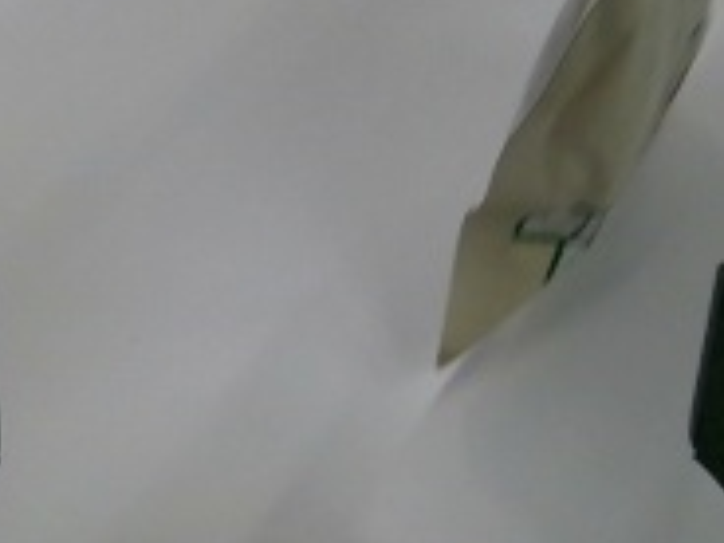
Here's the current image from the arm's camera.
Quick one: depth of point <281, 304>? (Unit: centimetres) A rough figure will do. 21 centimetres
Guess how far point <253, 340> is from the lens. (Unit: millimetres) 206 millimetres
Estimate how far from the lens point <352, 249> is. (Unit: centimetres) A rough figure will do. 22 centimetres
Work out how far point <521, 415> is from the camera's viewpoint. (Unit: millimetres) 201 millimetres
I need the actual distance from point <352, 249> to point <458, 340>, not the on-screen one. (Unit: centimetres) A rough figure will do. 4 centimetres
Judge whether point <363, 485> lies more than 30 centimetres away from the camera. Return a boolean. false
